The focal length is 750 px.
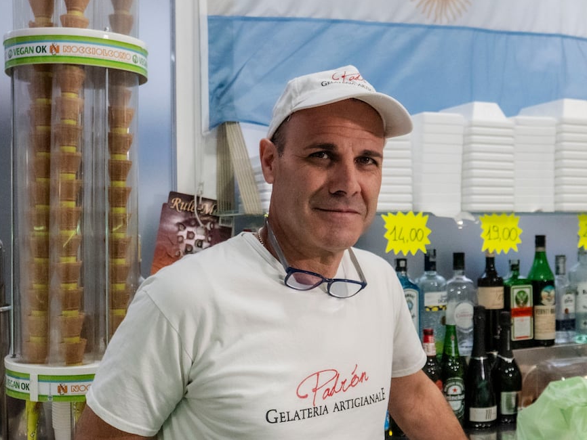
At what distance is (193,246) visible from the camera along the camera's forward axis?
208 cm

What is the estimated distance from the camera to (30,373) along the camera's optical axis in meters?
1.60

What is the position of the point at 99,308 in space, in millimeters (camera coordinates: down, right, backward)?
(202, -438, -1708)

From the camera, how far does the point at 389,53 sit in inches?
94.0

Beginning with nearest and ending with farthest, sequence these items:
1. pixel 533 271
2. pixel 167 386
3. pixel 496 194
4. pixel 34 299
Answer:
1. pixel 167 386
2. pixel 34 299
3. pixel 496 194
4. pixel 533 271

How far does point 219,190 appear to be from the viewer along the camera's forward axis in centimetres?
221

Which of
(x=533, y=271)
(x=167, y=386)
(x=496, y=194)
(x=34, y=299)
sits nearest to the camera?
(x=167, y=386)

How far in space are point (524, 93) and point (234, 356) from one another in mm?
1736

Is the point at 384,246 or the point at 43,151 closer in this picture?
the point at 43,151

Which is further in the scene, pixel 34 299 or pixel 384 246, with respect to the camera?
pixel 384 246

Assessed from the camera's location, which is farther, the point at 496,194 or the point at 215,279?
the point at 496,194

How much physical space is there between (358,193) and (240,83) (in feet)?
3.35

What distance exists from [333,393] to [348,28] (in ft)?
4.64

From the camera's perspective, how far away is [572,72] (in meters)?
2.62

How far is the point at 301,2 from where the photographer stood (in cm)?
229

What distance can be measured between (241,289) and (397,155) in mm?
932

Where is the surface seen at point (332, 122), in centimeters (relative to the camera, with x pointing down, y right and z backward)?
(-16, 7, -128)

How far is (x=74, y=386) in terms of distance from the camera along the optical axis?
1608mm

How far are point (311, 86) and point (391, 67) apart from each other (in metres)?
1.17

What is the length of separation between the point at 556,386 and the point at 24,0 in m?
1.66

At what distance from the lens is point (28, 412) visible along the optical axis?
1.69 meters

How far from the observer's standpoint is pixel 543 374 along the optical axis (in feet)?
7.50

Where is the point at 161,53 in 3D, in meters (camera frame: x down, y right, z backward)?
(-0.49, -0.39, -2.27)
